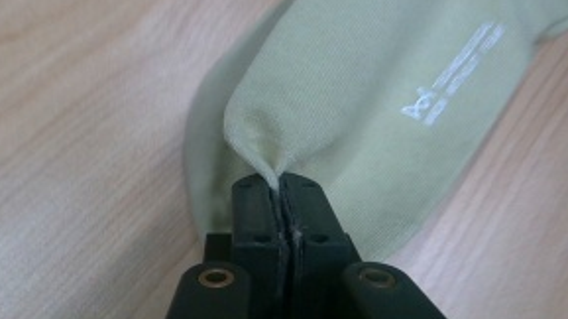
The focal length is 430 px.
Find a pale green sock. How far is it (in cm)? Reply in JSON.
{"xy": [380, 77], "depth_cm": 13.6}
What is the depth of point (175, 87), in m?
0.146
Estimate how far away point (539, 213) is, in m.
0.144
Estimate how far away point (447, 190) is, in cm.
13.8
